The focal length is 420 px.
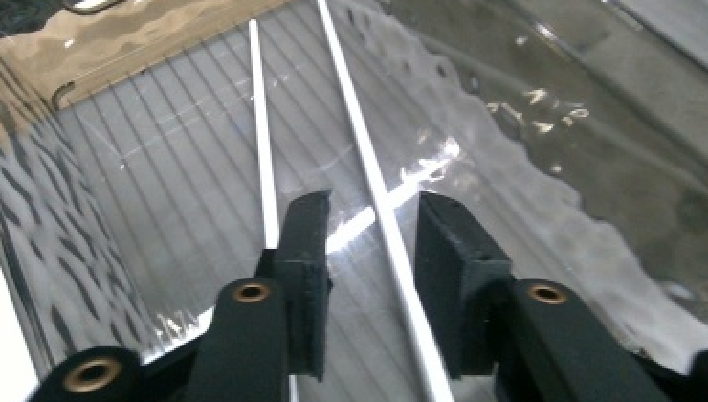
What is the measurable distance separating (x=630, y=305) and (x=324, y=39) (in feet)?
0.610

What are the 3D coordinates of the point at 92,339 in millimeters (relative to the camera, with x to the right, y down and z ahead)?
(-69, 37, 106)

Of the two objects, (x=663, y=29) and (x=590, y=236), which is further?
(x=663, y=29)

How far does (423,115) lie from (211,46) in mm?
117

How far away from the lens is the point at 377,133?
0.197 meters

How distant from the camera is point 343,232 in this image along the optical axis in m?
0.176

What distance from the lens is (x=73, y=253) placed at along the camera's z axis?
12.5 centimetres

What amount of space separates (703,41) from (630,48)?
141 mm

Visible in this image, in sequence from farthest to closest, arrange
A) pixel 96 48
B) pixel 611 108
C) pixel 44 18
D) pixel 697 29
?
pixel 697 29 → pixel 96 48 → pixel 44 18 → pixel 611 108

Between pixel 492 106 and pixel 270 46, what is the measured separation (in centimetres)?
11.6

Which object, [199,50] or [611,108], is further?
[199,50]

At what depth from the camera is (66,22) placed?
180 millimetres

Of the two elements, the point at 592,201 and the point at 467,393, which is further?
the point at 592,201

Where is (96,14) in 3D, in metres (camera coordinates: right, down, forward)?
(-0.119, -0.086, 0.186)

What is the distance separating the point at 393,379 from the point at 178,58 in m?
0.185

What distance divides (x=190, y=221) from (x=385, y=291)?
8.9 centimetres

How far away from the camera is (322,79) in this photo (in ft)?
0.684

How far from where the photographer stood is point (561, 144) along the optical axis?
0.173 m

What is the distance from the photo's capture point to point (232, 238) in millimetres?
175

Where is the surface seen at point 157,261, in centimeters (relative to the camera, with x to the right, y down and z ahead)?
(-8.3, 2.5, 17.1)

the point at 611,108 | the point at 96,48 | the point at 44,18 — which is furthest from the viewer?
the point at 96,48

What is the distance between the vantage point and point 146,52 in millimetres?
208

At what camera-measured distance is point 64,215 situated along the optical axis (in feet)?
0.446
